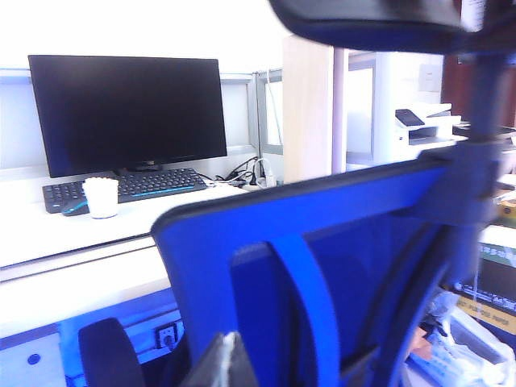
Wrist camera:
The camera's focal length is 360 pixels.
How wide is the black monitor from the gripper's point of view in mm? 336
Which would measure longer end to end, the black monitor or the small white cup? black monitor
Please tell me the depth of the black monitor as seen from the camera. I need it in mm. 1141
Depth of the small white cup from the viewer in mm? 874
